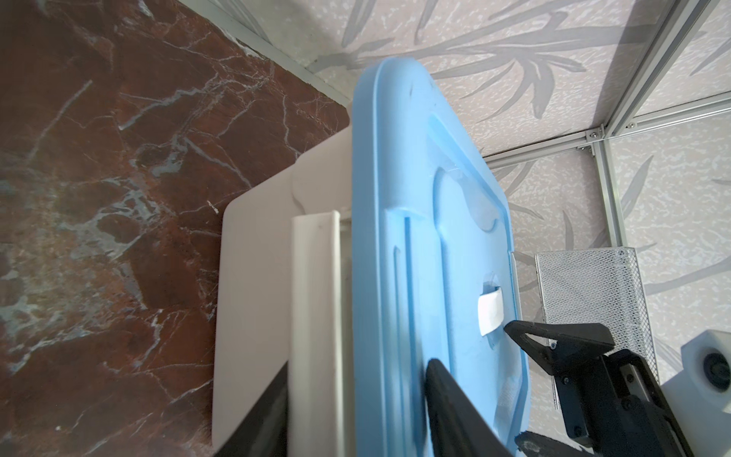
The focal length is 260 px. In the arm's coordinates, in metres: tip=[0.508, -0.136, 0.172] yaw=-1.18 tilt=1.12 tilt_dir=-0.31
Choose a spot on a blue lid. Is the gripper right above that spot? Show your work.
Blue lid: pixel (415, 198)
Spot straight below the gripper: (361, 375)
Error right in the image ≈ 0.001 m
Error up in the image ≈ 0.059 m
Image right, in the arm's axes = (cos(yaw), sin(yaw)) = (cos(-1.18), sin(-1.18)) = (0.381, -0.925)
Image up, in the arm's axes = (-sin(yaw), cos(yaw)) = (0.925, 0.381)
Move = error right × image right + error up × image up = 0.001 × (0.381, -0.925) + 0.059 × (0.925, 0.381) = (0.055, 0.022) m
Goal = tip + move = (0.508, -0.136) + (0.055, 0.022) = (0.563, -0.114) m
Distance to move = √(0.055² + 0.022²) = 0.059 m
Lined up (within 0.02 m)? 0.059 ≥ 0.02, so no
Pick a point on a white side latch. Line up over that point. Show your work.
White side latch: pixel (316, 296)
Spot straight below the gripper: (361, 375)
Error right in the image ≈ -0.024 m
Error up in the image ≈ 0.025 m
Image right, in the arm's axes = (cos(yaw), sin(yaw)) = (cos(-1.18), sin(-1.18)) = (0.381, -0.925)
Image up, in the arm's axes = (-sin(yaw), cos(yaw)) = (0.925, 0.381)
Move = error right × image right + error up × image up = -0.024 × (0.381, -0.925) + 0.025 × (0.925, 0.381) = (0.014, 0.032) m
Goal = tip + move = (0.508, -0.136) + (0.014, 0.032) = (0.522, -0.104) m
Distance to move = √(0.014² + 0.032²) = 0.035 m
Lined up before the move (within 0.02 m)? 0.035 ≥ 0.02, so no
